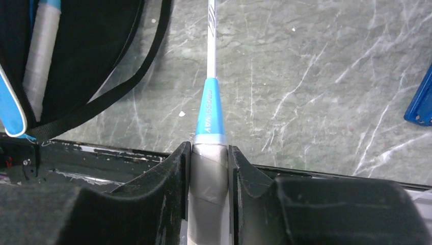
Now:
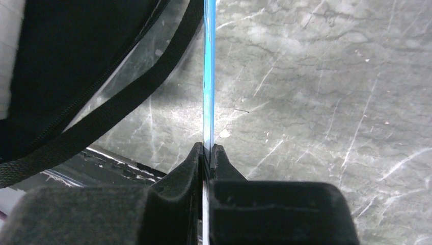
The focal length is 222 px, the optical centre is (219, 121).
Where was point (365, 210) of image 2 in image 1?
[272, 139]
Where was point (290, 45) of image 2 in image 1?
[204, 54]
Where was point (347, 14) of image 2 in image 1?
[227, 33]
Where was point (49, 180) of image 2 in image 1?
[72, 180]
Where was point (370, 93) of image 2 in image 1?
[251, 70]
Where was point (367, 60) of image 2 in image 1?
[243, 53]
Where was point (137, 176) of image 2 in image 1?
[134, 159]
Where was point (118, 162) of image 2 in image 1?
[120, 152]
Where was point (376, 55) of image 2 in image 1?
[247, 50]
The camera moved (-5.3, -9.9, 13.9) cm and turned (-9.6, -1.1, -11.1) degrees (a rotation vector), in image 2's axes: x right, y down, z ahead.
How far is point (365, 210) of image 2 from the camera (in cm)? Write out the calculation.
Match in image 1: (272, 139)
Lens distortion: small
With the camera's turn undone = (272, 139) rotated by (9.6, 1.1, 11.1) degrees = (275, 112)
Shift in y = 112 - 210 = -98 px
Pixels from centre = 112 - 121 = -9 px
Depth = (focal length * move down - pixels from centre * move ahead) / shift = (222 * (-9.9) - (-9) * 13.9) / (-98) = (-2197.8 - (-125.1)) / (-98) = -2072.7 / (-98) = 21.1 cm
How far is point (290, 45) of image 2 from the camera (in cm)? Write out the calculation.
Match in image 1: (204, 54)
Lens distortion: small
With the camera's turn undone = (204, 54) rotated by (9.6, 1.1, 11.1) degrees = (225, 10)
Shift in x = 225 - 290 = -65 px
Pixels from centre = 225 - 219 = 6 px
Depth = (focal length * move right - pixels from centre * move ahead) / shift = (222 * (-5.3) - 6 * 13.9) / (-65) = (-1176.6 - 83.4) / (-65) = -1260 / (-65) = 19.4 cm
